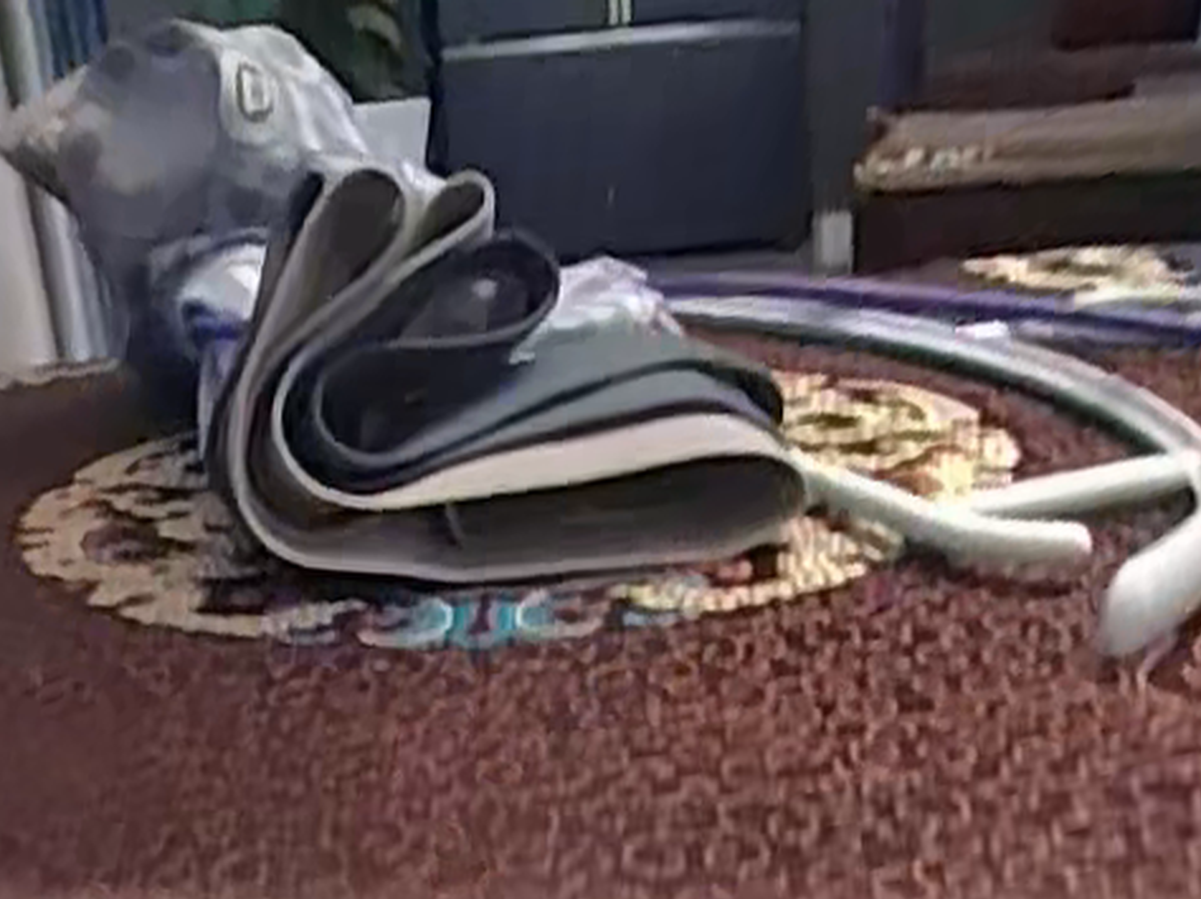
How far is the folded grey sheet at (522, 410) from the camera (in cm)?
31.0
